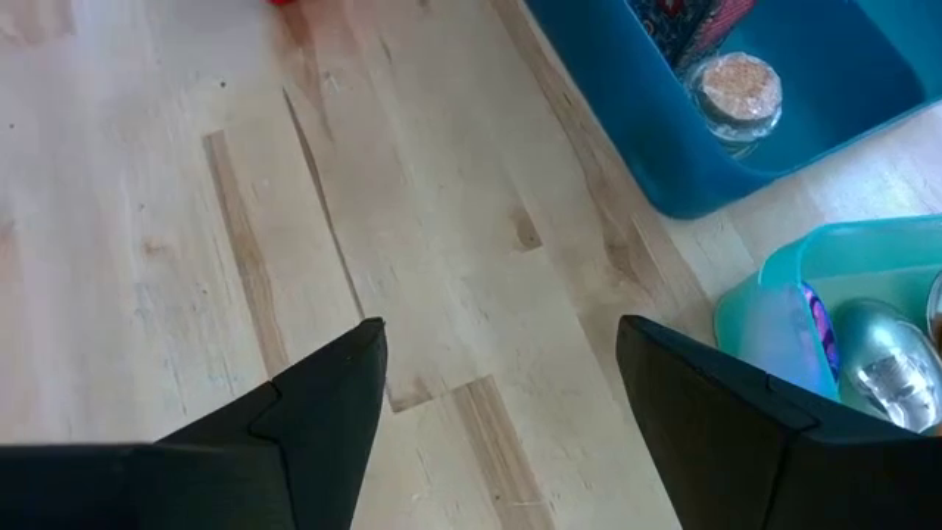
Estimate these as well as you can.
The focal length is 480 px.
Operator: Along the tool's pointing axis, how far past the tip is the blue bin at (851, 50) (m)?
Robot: Around 0.182 meters to go.
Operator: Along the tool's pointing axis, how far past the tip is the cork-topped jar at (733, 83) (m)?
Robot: Around 0.091 meters to go.
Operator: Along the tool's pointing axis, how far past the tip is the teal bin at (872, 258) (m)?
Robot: Around 0.095 meters to go.
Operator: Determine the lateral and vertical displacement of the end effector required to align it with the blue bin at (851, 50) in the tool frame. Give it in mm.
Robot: It's 195 millimeters right and 73 millimeters up in the gripper's frame.
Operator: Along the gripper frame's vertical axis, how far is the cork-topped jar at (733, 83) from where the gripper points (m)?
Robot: Go 0.056 meters up.
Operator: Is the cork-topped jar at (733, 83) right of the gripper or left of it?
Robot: Right, that's it.
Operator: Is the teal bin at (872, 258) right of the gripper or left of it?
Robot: My answer: right.
